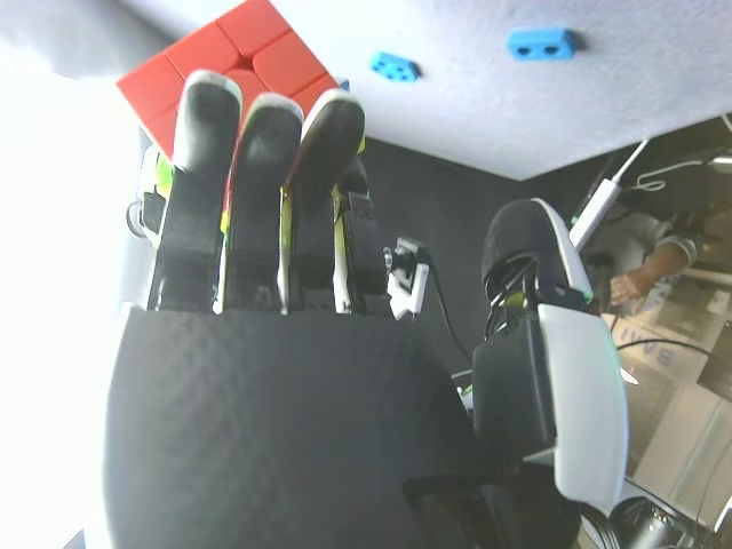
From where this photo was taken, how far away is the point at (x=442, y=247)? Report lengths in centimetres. roughly 85.1 centimetres
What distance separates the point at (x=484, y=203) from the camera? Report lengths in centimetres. roughly 86.1 centimetres
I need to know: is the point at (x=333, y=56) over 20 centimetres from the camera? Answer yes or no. yes
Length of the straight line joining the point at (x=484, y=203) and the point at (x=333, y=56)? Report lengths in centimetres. roughly 53.9 centimetres
